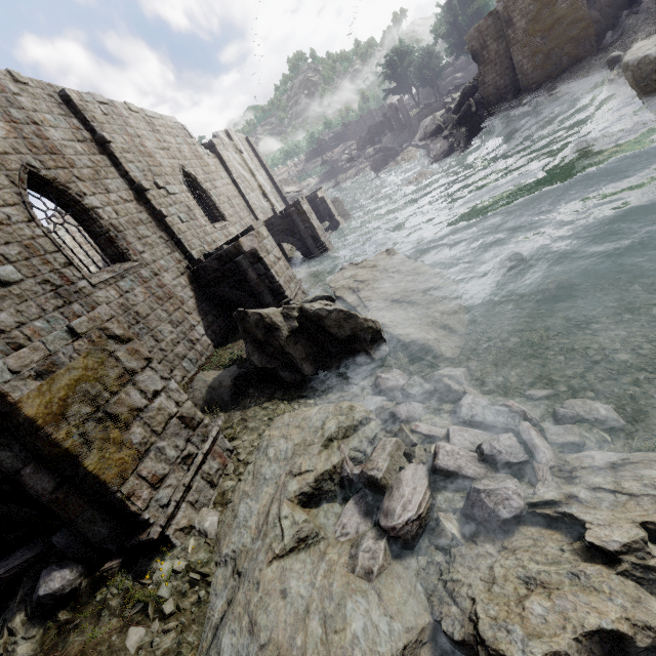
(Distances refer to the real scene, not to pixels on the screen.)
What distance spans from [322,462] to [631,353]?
585 cm

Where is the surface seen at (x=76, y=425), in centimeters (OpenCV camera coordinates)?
(-340, 132, 443)

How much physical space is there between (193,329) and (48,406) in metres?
7.31

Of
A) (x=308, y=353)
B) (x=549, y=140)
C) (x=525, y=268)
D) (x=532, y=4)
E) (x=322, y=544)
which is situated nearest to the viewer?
(x=322, y=544)

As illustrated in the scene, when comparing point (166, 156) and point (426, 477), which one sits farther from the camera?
point (166, 156)

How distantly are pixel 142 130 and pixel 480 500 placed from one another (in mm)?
17736

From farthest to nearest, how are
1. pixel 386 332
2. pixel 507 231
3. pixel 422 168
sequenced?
pixel 422 168
pixel 507 231
pixel 386 332

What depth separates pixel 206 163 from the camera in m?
18.6

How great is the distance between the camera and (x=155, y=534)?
465 cm

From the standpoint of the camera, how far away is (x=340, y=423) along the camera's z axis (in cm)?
617

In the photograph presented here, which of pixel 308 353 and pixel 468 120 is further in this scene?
pixel 468 120

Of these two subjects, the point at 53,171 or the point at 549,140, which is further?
the point at 549,140

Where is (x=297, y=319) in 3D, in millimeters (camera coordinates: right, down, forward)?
(-762, -220, 8266)

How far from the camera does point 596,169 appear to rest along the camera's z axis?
1322cm

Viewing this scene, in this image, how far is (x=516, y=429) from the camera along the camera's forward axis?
16.5ft

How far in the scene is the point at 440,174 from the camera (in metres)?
27.9

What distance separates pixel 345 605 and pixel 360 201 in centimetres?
3447

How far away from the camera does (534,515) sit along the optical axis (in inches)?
155

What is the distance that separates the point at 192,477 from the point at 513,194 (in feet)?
60.2

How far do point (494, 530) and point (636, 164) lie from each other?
618 inches

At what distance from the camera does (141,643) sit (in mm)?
4039

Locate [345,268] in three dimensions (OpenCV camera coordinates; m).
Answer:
(0.80, -2.66, 14.56)

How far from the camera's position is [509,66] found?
29.2 meters
